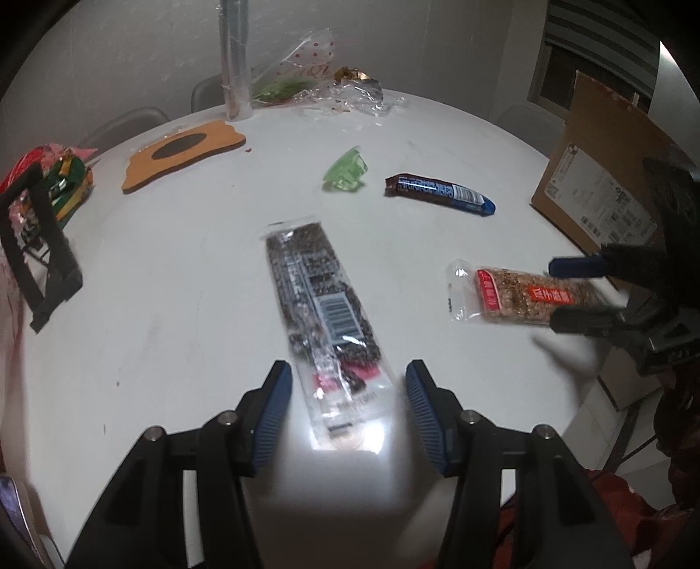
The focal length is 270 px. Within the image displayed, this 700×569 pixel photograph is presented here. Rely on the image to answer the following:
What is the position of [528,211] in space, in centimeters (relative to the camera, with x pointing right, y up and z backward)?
(20.8, 9.8, -24.7)

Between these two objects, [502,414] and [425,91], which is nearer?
[502,414]

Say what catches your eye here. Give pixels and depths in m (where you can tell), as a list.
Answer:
- dark sesame bar (320, 298): 0.155 m
- orange mat (184, 153): 0.277 m
- clear tube (236, 66)
- black stand (40, 250)
- white round table (175, 285): 0.156 m

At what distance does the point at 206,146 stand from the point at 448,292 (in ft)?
1.150

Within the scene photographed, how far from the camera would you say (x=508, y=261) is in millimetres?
190

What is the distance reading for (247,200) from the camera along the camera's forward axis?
0.707 feet

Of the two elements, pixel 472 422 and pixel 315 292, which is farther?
pixel 315 292

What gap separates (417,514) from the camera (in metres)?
0.088

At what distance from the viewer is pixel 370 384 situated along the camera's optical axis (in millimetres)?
127

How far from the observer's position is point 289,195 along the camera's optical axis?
0.727ft

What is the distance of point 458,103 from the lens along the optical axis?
1.296m

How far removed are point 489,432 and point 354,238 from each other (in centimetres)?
15.5

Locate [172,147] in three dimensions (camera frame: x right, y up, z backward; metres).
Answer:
(-0.272, 0.230, -0.299)

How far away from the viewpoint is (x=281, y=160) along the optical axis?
26.6cm

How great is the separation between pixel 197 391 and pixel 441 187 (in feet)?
0.798

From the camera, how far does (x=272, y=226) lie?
0.194m

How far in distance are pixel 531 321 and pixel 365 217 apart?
14.8 centimetres

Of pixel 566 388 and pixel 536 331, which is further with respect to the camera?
pixel 536 331
